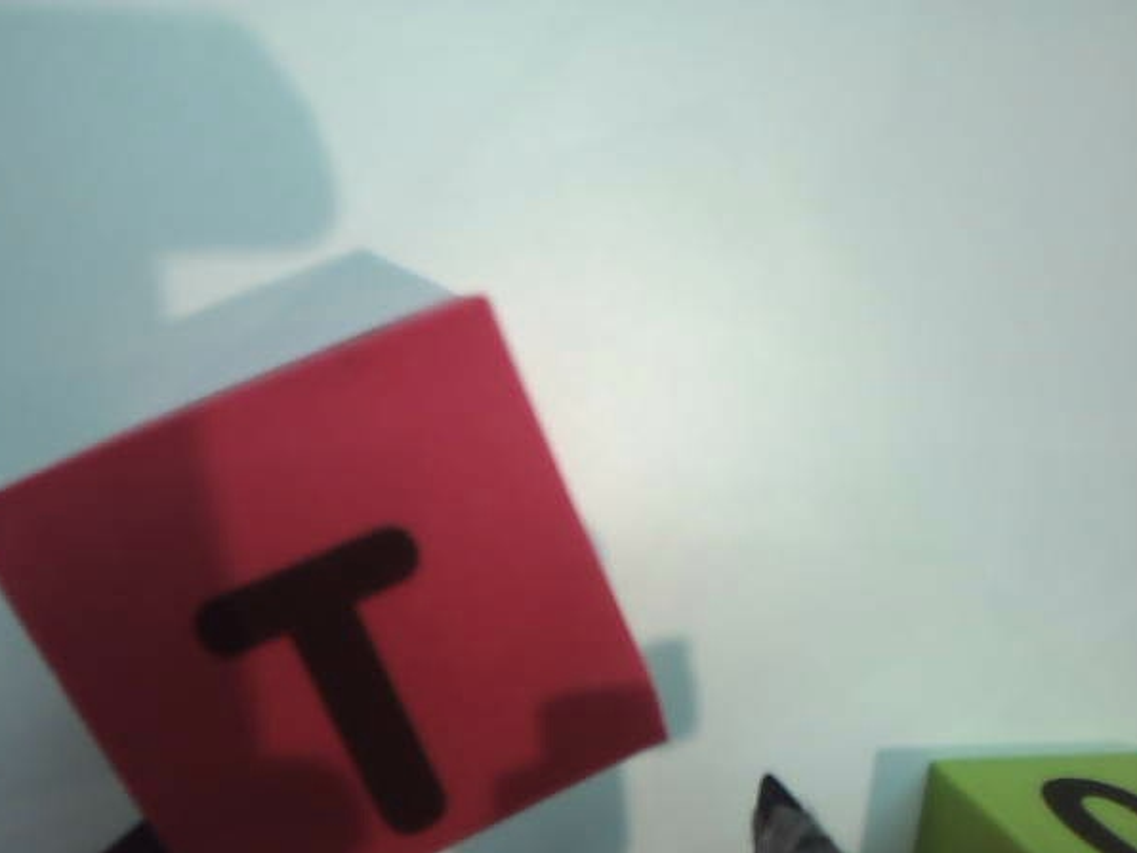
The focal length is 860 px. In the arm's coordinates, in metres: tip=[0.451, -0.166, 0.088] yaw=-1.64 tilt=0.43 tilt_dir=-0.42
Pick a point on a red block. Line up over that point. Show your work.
Red block: pixel (308, 743)
Going straight down, the gripper lands at: (486, 807)
Offset right in the picture ≈ -0.018 m
Offset up in the picture ≈ 0.012 m
Picture right, in the arm's axes = (cos(yaw), sin(yaw)) = (cos(-1.64), sin(-1.64)) = (-0.069, -0.998)
Picture up, in the arm's axes = (-sin(yaw), cos(yaw)) = (0.998, -0.069)
Move = offset right × picture right + offset up × picture up = -0.018 × (-0.069, -0.998) + 0.012 × (0.998, -0.069) = (0.013, 0.017) m
Target = tip + move = (0.451, -0.166) + (0.013, 0.017) = (0.464, -0.149) m
Length of the move = √(0.013² + 0.017²) = 0.021 m
Lined up already (within 0.02 m)? 0.021 ≥ 0.02, so no
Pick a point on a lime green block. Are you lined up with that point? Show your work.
Lime green block: pixel (1023, 834)
Going straight down, the gripper lands at: (486, 807)
Offset right in the picture ≈ 0.087 m
Offset up in the picture ≈ -0.023 m
Picture right, in the arm's axes = (cos(yaw), sin(yaw)) = (cos(-1.64), sin(-1.64)) = (-0.069, -0.998)
Picture up, in the arm's axes = (-sin(yaw), cos(yaw)) = (0.998, -0.069)
Move = offset right × picture right + offset up × picture up = 0.087 × (-0.069, -0.998) + (-0.023) × (0.998, -0.069) = (-0.029, -0.085) m
Target = tip + move = (0.451, -0.166) + (-0.029, -0.085) = (0.422, -0.251) m
Length of the move = √((-0.029)² + (-0.085)²) = 0.090 m
Lined up (within 0.02 m)? 0.090 ≥ 0.02, so no
